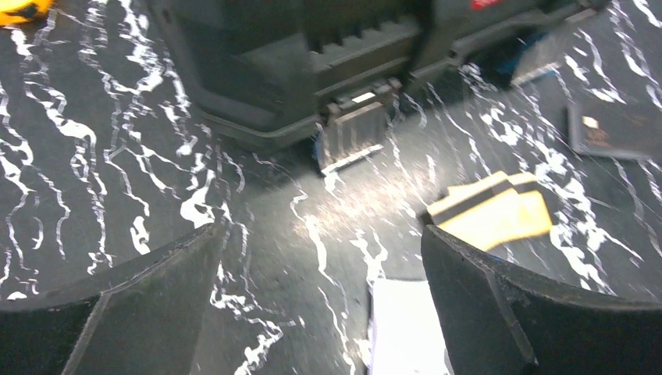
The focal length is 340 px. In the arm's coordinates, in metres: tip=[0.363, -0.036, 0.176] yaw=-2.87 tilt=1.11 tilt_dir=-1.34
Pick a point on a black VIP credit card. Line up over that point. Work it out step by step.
Black VIP credit card: at (614, 129)
Going straight down, the gripper lands at: (304, 251)
Error right in the picture ≈ 0.311 m
Error up in the picture ≈ 0.124 m
Picture right, in the arm's axes = (cos(yaw), sin(yaw)) = (cos(-2.87), sin(-2.87)) = (-0.963, -0.268)
Picture up, in the arm's axes = (-sin(yaw), cos(yaw)) = (0.268, -0.963)
Move = error right × picture right + error up × picture up = 0.311 × (-0.963, -0.268) + 0.124 × (0.268, -0.963) = (-0.266, -0.203) m
New position = tip + move = (0.363, -0.036) + (-0.266, -0.203) = (0.097, -0.239) m
Distance to move = √((-0.266)² + (-0.203)²) = 0.335 m
Already lined up (within 0.02 m)? 0.335 ≥ 0.02, so no
